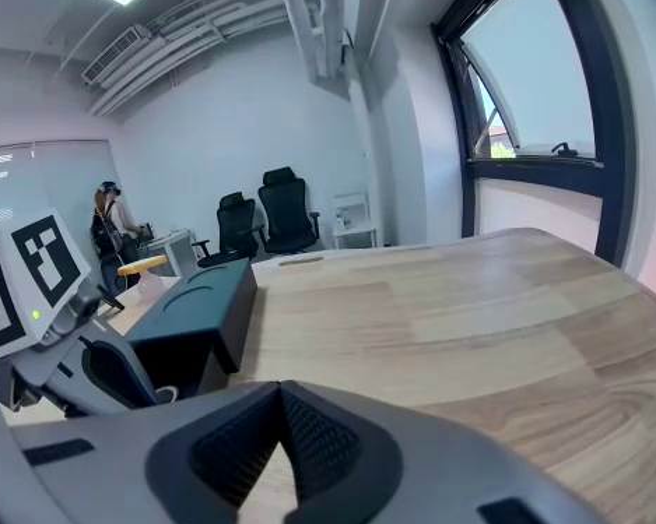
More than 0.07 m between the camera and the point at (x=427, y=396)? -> Yes.
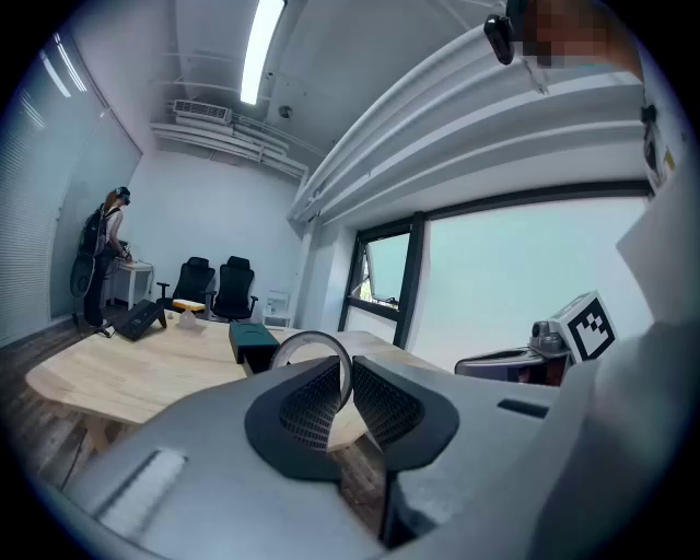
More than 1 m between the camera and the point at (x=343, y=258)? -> Yes.
